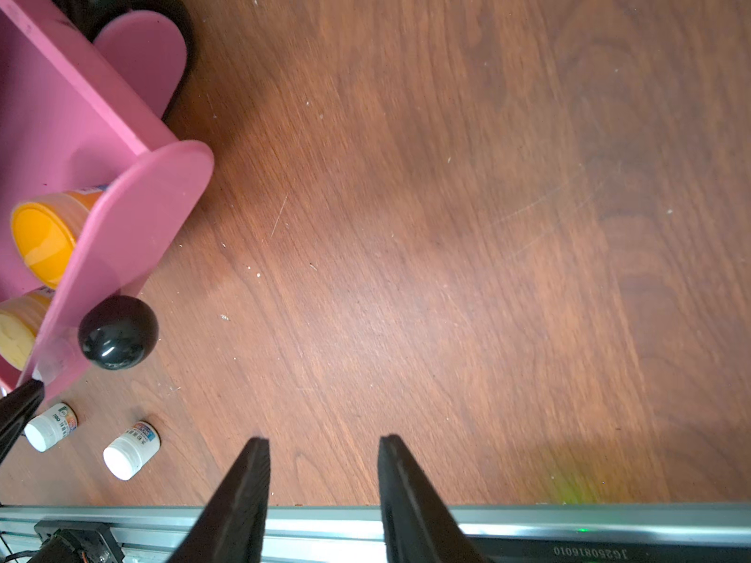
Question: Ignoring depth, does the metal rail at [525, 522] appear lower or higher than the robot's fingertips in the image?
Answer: lower

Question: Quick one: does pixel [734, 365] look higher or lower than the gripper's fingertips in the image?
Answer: higher

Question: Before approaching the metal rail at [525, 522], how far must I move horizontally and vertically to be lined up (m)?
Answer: right: 0.115; down: 0.116

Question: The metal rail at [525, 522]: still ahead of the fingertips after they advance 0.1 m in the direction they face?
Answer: no

